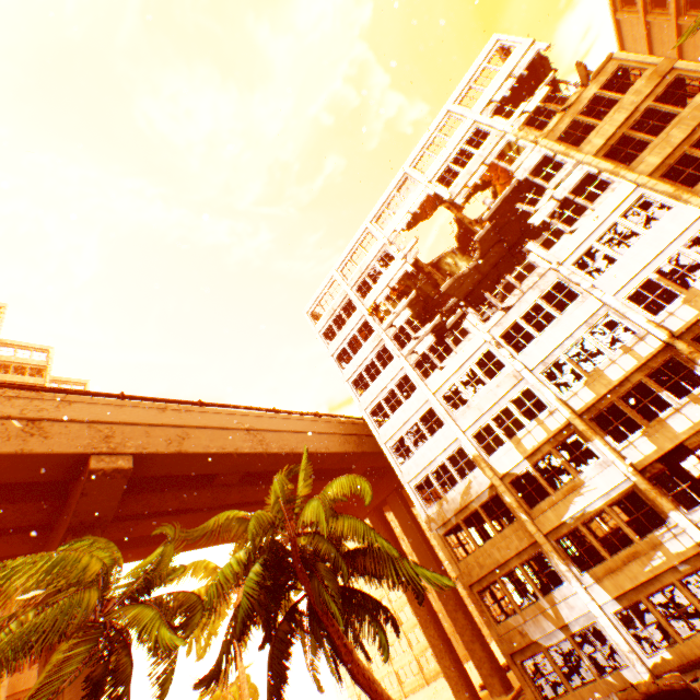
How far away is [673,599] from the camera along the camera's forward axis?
19.4m

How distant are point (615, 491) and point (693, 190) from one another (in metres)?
13.5

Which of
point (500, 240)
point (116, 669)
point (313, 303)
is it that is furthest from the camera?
point (313, 303)

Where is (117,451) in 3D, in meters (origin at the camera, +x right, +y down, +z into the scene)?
(-10.57, 4.60, 15.91)

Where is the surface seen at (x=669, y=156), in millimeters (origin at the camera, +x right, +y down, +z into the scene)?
(14696, -8868, 16078)

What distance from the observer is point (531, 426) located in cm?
1786

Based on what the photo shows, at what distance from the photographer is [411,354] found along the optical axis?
23.9 m

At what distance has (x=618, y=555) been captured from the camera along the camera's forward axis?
14578 millimetres

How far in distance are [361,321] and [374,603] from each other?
19.0m

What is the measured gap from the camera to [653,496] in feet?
45.9

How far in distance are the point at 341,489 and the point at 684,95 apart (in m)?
25.2

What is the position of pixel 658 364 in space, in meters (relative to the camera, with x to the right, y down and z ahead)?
(13.19, 0.63, 14.95)

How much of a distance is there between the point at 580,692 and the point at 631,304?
54.8ft

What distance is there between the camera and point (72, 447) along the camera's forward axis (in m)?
14.8

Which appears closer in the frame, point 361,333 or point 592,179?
point 592,179

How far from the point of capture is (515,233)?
81.6 ft

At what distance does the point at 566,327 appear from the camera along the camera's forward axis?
57.5ft

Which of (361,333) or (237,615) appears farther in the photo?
(361,333)

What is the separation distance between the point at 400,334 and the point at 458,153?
13.8m

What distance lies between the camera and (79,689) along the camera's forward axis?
491 inches

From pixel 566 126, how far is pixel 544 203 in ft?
15.0

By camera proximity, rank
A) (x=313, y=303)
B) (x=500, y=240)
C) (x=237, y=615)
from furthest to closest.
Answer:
(x=313, y=303) → (x=500, y=240) → (x=237, y=615)

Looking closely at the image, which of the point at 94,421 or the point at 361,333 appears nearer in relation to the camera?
the point at 94,421
